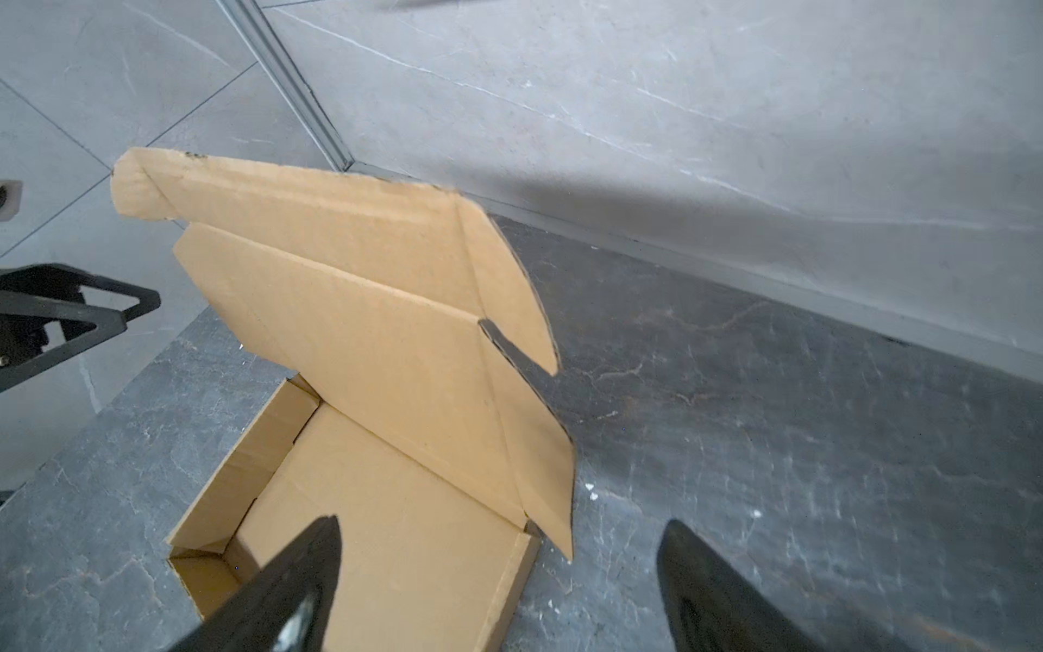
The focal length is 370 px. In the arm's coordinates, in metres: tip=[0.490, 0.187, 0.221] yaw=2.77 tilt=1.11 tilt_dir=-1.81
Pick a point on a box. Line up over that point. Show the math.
Box: at (353, 275)
Spot straight below the gripper: (572, 583)
Offset right in the image ≈ -0.068 m
Offset up in the image ≈ 0.106 m
Image right, in the arm's axes = (cos(yaw), sin(yaw)) = (cos(2.77), sin(2.77)) = (-0.932, 0.363)
Image up, in the arm's axes = (-sin(yaw), cos(yaw)) = (-0.363, -0.932)
Move = offset right × image right + offset up × image up = -0.068 × (-0.932, 0.363) + 0.106 × (-0.363, -0.932) = (0.025, -0.123) m
Goal = tip + move = (0.490, 0.187) + (0.025, -0.123) = (0.515, 0.064) m
Length of the move = √(0.025² + (-0.123)²) = 0.126 m
Already lined up (within 0.02 m)? 0.126 ≥ 0.02, so no
